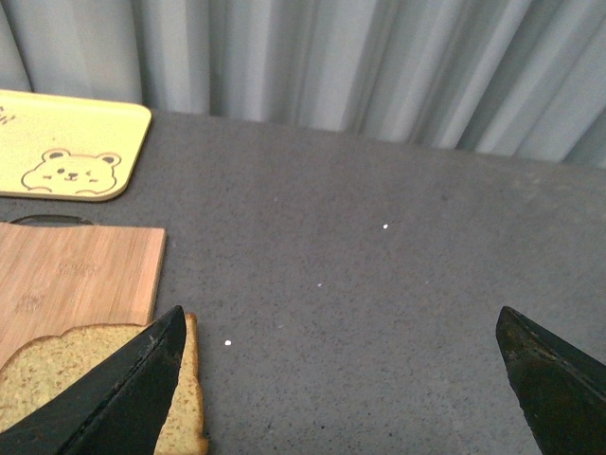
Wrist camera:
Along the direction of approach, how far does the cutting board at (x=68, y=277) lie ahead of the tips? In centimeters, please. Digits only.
21
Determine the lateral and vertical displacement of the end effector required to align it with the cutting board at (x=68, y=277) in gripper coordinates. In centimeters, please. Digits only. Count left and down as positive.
(23, 14)
